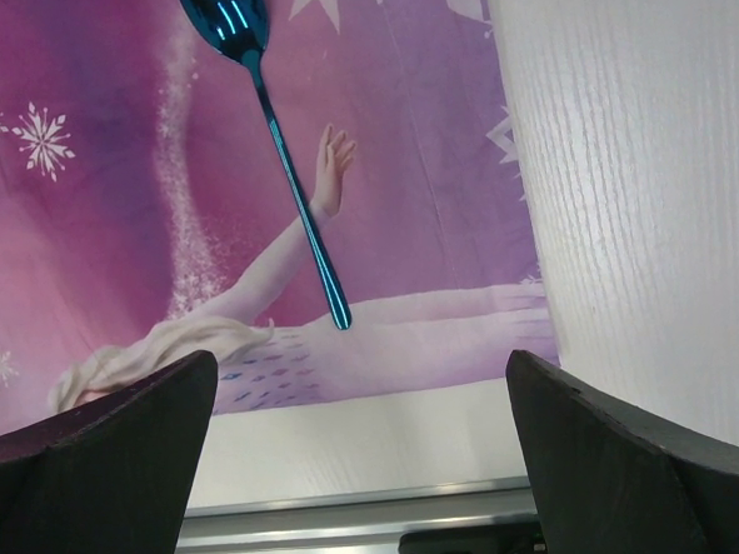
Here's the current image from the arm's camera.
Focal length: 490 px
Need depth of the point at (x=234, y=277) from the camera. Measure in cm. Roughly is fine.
The range from the camera to the point at (x=234, y=277) is 31 cm.
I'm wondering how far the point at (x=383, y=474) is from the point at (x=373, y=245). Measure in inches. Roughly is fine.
The distance of the point at (x=373, y=245) from the point at (x=383, y=474) is about 7 in.
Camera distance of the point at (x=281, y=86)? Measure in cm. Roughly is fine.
The z-distance from the camera to the point at (x=281, y=86) is 26 cm.
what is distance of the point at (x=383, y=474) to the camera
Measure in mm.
From where the picture was taken, the point at (x=383, y=474) is about 342 mm away.
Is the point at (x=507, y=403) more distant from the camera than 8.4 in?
Yes.
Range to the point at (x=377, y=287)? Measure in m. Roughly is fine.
The range from the camera to the point at (x=377, y=287) is 0.29 m.
